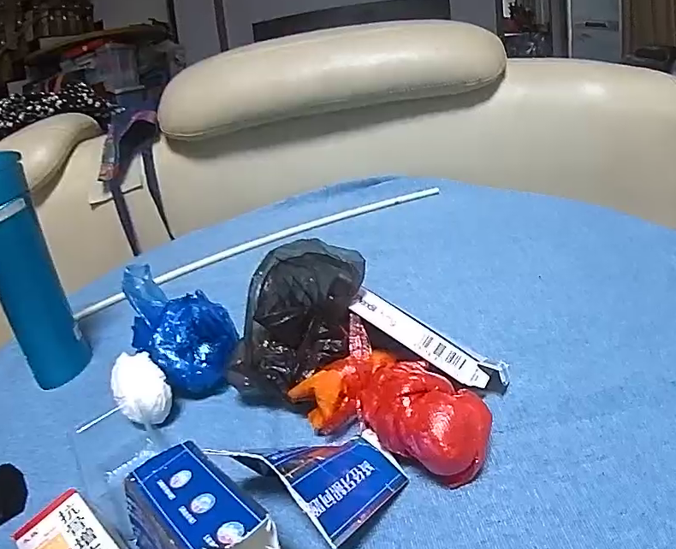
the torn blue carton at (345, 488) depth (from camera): 23.4cm
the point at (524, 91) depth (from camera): 73.8cm
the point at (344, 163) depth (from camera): 79.9cm
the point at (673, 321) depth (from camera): 34.6cm
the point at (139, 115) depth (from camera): 79.6cm
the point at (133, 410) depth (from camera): 34.6cm
